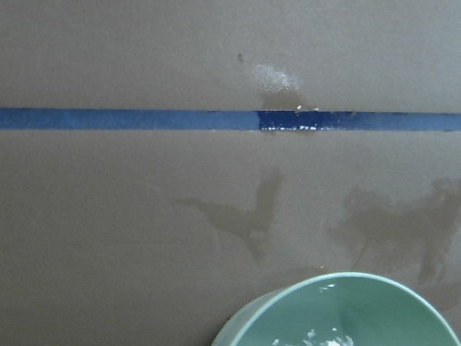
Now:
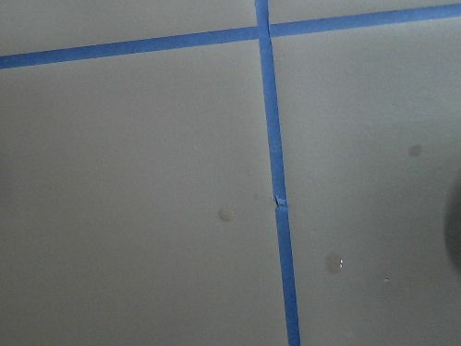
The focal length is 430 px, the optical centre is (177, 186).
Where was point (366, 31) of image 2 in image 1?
out of view
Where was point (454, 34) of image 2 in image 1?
[129, 156]
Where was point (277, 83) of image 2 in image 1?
out of view
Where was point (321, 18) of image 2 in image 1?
out of view
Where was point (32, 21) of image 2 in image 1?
out of view
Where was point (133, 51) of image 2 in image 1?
out of view
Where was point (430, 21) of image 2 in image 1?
[90, 131]
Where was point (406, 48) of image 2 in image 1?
[47, 171]
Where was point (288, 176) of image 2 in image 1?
out of view
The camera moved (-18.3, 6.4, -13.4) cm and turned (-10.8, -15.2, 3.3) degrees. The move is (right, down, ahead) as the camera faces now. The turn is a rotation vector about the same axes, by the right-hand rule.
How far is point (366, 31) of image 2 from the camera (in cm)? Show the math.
In image 1: out of view, so can't triangulate
Depth ≈ 32.8 cm
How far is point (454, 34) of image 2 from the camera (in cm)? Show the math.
In image 1: (129, 156)
Lens distortion: small
Corrected for the turn = (129, 156) rotated by (10.8, 15.2, -3.3) degrees = (240, 71)
Parallax in x = 240 - 454 = -214 px
Pixels from centre = 240 - 177 = 63 px
Depth = (focal length · move right - pixels from centre · move ahead) / parallax = (430 · (-18.3) - 63 · (-13.4)) / (-214) = (-7869 - (-844.2)) / (-214) = -7024.8 / (-214) = 32.8 cm
